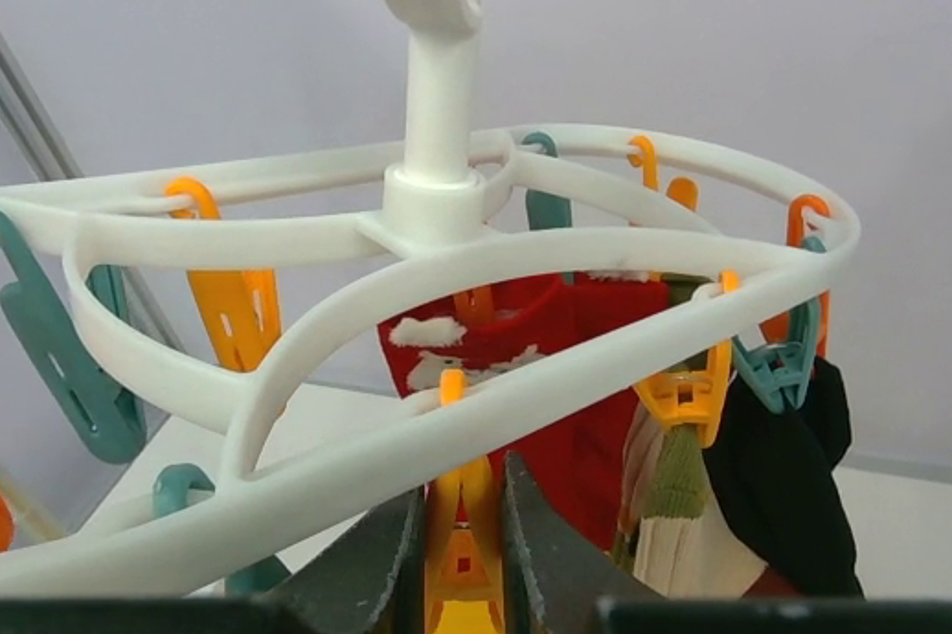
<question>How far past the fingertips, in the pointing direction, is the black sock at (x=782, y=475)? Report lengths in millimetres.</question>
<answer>Around 56mm forward.</answer>
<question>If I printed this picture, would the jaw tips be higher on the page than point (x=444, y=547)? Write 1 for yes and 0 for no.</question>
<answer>1.</answer>
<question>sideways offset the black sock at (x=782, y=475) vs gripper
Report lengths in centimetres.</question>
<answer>It comes to 11.3cm right.</answer>
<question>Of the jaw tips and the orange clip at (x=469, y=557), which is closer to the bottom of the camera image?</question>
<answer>The orange clip at (x=469, y=557) is nearer the bottom of the camera image than the jaw tips.</answer>
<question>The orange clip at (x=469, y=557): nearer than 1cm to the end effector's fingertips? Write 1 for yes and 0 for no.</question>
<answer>0</answer>
